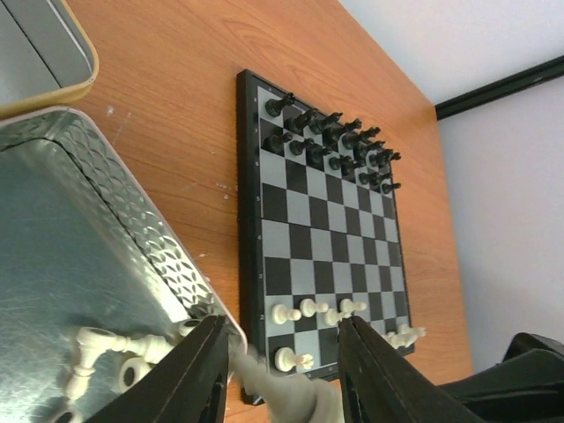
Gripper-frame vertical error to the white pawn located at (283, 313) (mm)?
116 down
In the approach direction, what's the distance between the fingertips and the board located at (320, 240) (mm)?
229
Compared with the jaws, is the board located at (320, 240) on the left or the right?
right
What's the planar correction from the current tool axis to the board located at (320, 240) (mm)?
37 right and 97 down
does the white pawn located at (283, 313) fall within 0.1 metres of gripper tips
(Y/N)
N.
